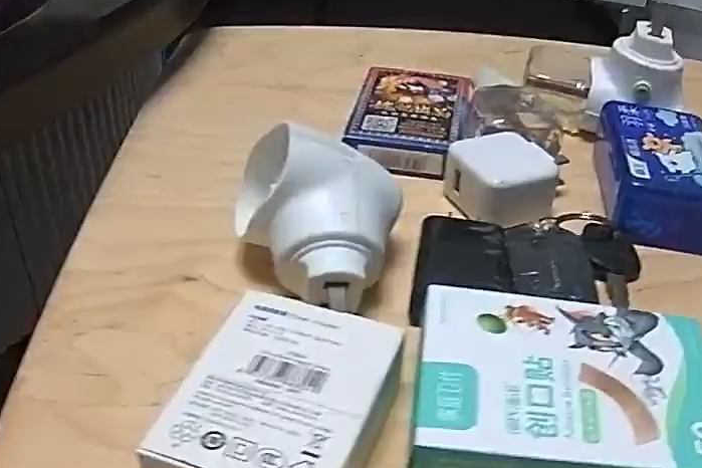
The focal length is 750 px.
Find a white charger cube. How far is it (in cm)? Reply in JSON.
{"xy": [499, 176], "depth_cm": 31.7}
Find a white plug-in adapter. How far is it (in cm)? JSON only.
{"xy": [318, 211], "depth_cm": 26.6}
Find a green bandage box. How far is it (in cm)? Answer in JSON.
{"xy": [569, 412], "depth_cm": 21.4}
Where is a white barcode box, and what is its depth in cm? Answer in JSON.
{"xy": [273, 422], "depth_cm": 21.5}
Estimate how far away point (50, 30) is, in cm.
35.3
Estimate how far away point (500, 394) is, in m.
0.219
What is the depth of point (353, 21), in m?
1.500
